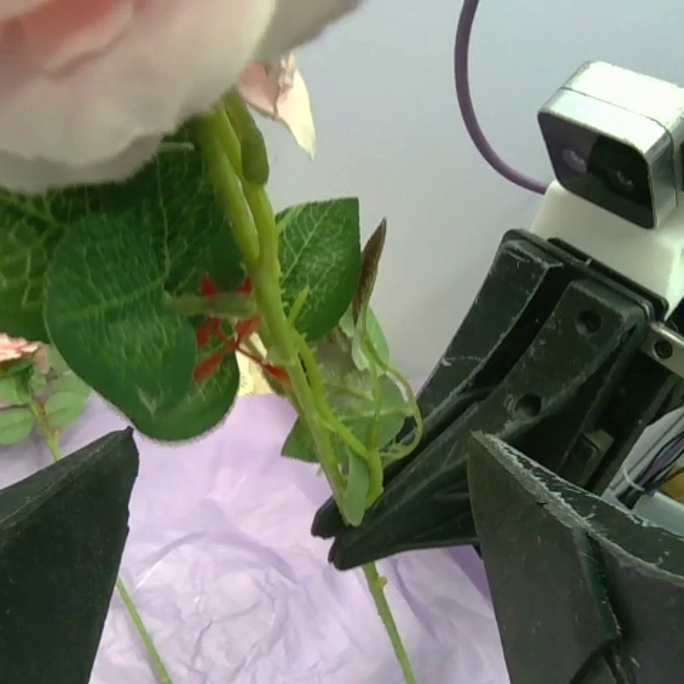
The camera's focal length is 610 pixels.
> If a cursor that belongs on the green leaf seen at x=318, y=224 sat on the big pink rose seen at x=33, y=91 instead, which way would it be off, left or right?
left
> Pick the item nearer the photo's left edge: the green leaf or the big pink rose seen at x=33, y=91?
the big pink rose
> With a depth crop keeping only points farther than some threshold, which of the green leaf or the big pink rose seen at x=33, y=91 could be kept while the other is removed?
the green leaf
> Starting at the camera, which would the arm touch after the shorter straight move, the big pink rose seen at x=33, y=91 or the green leaf?
the big pink rose
